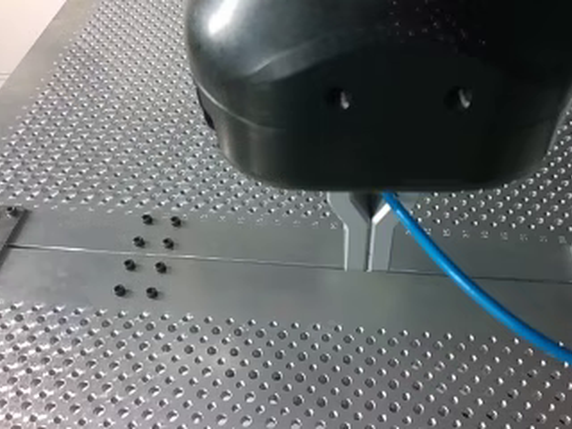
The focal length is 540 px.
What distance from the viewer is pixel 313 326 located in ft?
1.626

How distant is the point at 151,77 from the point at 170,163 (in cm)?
17.8

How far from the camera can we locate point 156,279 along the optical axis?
1.763ft

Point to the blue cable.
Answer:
[499, 313]

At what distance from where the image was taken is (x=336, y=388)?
45.4 centimetres

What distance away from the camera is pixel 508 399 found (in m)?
0.439

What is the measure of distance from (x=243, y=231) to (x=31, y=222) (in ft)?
0.730

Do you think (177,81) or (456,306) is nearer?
(456,306)

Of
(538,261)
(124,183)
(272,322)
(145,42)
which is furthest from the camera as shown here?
(145,42)

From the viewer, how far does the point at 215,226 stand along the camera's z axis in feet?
1.904

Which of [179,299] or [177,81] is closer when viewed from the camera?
[179,299]

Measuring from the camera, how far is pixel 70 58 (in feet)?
2.630

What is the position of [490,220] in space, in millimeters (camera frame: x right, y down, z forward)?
(220, 7, 571)

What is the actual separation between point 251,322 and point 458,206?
0.859 ft

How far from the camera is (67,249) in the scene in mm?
568

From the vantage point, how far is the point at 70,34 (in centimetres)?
84.1

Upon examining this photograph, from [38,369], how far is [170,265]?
5.68 inches

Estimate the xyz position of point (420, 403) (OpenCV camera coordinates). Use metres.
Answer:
(0.112, 0.157, 0.442)
